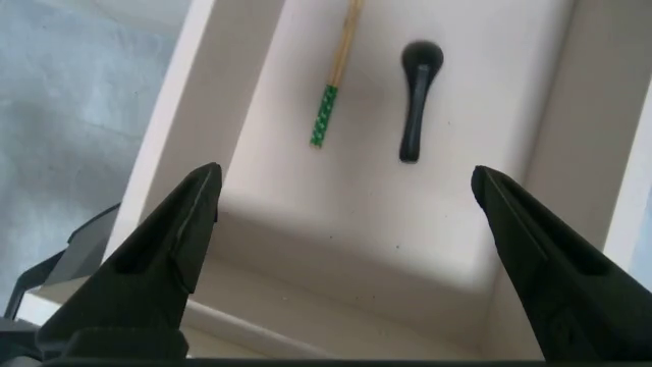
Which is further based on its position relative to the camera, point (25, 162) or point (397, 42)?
point (25, 162)

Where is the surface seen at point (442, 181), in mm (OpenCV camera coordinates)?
(137, -1, 388)

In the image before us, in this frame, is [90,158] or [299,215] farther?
[90,158]

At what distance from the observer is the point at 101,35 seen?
2.875 feet

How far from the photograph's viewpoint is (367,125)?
0.40 meters

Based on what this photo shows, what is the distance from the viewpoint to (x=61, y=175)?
862 mm

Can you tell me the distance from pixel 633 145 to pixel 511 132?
0.16m

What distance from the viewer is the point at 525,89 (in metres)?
0.38

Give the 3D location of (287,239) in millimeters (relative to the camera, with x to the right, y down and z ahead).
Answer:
(-43, 65, 388)

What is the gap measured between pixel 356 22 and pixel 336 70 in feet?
0.20

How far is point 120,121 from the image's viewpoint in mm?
851

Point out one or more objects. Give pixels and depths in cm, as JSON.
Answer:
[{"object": "chopsticks", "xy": [336, 75], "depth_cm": 39.6}, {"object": "black spoon", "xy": [417, 97], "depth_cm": 38.1}]

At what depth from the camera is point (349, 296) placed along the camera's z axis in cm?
37.5

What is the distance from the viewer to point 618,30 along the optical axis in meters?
0.28

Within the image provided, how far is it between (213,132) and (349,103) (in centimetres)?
16.2

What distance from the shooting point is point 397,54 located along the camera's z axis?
1.299 feet

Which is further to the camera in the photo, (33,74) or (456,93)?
(33,74)

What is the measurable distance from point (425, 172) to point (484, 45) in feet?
0.53
